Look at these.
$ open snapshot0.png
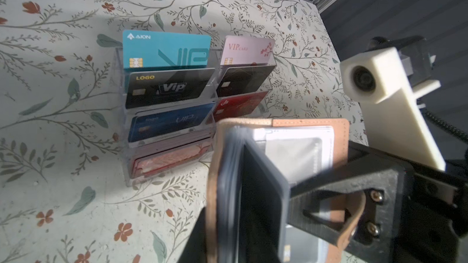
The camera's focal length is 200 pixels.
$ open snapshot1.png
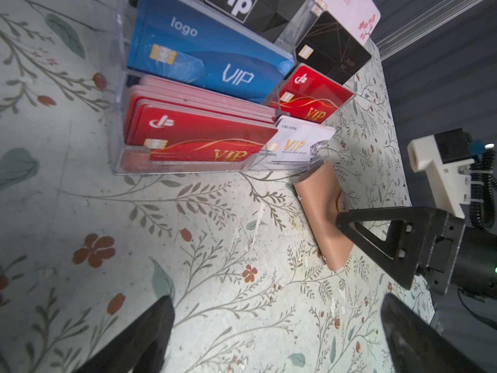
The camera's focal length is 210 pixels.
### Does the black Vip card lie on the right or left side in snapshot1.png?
right

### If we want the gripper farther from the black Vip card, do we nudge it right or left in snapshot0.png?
right

